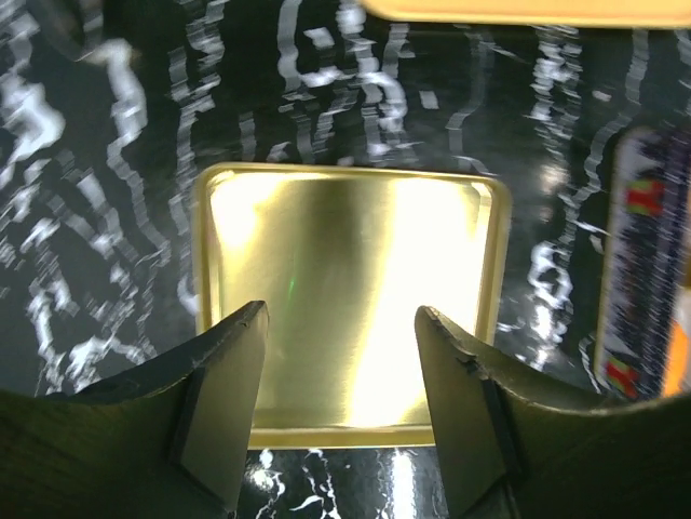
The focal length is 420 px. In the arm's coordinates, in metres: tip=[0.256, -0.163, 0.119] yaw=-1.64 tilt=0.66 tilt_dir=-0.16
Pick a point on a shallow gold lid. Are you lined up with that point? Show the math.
Shallow gold lid: at (343, 249)
Going straight down, the gripper lands at: (330, 258)
Offset right in the image ≈ 0.008 m
Offset up in the image ≈ 0.007 m
Image right, in the arm's axes = (cos(yaw), sin(yaw)) = (cos(-1.64), sin(-1.64)) = (-0.069, -0.998)
Image up, in the arm's axes = (-sin(yaw), cos(yaw)) = (0.998, -0.069)
Move = offset right * image right + offset up * image up = 0.008 * (-0.069, -0.998) + 0.007 * (0.998, -0.069) = (0.006, -0.008) m
Target = tip + move = (0.256, -0.163) + (0.006, -0.008) = (0.262, -0.171) m
Distance to move = sqrt(0.006^2 + (-0.008)^2) = 0.010 m
Lined up (within 0.02 m)? 0.010 < 0.02, so yes
